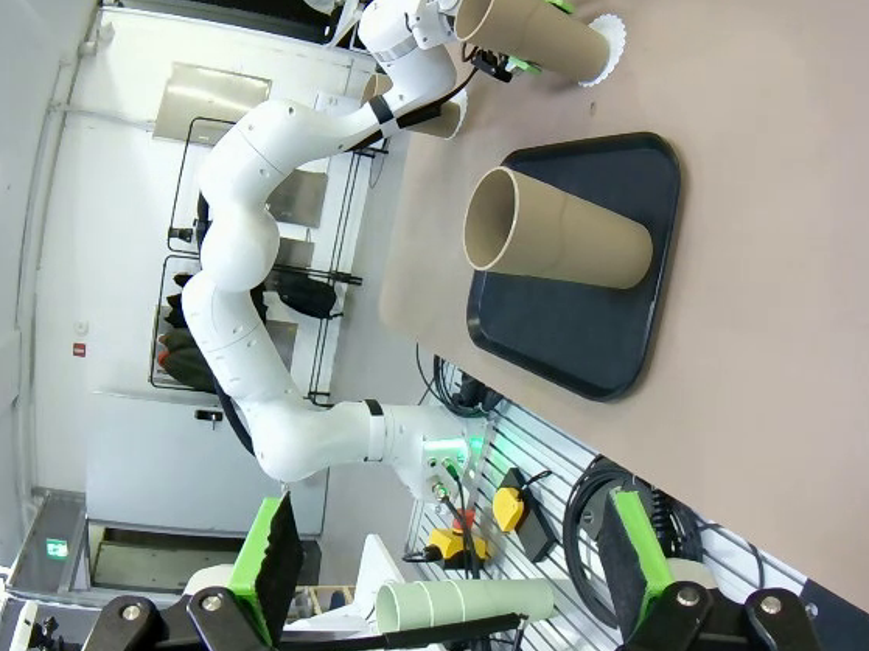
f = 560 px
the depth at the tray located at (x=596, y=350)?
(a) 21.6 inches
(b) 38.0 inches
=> a
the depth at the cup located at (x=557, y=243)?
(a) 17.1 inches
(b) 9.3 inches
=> a
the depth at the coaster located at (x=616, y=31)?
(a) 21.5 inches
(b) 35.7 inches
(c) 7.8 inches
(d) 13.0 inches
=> a
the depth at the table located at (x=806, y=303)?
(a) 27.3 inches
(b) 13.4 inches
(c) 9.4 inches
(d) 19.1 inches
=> b
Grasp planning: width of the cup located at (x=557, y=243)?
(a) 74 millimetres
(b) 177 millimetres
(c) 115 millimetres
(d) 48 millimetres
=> a
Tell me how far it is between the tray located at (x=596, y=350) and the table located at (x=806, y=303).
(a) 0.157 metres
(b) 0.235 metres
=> b
